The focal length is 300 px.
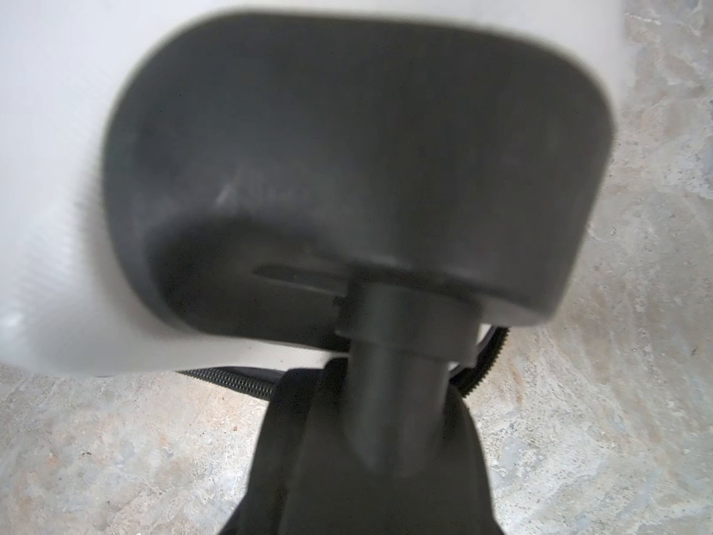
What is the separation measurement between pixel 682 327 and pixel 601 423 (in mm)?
81

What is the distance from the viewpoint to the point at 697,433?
187 mm

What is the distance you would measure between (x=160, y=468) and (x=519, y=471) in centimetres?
28.6

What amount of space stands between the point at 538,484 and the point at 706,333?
0.145 meters

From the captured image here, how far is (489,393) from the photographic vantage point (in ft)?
0.697

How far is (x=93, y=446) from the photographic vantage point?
0.260m

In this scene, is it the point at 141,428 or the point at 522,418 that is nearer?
the point at 522,418

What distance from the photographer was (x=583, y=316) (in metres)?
0.213

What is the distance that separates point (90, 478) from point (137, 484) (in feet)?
0.165

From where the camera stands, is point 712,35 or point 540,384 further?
point 712,35

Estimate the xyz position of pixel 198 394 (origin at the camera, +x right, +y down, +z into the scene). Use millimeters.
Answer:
(-136, 103, 252)

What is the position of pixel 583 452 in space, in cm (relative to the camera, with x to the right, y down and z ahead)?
(15.3, 11.6, 19.5)

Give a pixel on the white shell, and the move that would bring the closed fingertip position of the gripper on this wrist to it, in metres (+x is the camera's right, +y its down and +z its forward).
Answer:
(10, 185), offset (-0.055, -0.070, -0.040)

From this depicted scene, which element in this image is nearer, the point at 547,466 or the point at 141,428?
the point at 547,466

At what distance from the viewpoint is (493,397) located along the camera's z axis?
21.1 centimetres

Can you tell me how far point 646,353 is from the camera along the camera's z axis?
0.201 m

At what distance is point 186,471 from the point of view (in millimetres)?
240

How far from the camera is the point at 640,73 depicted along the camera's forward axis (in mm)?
243
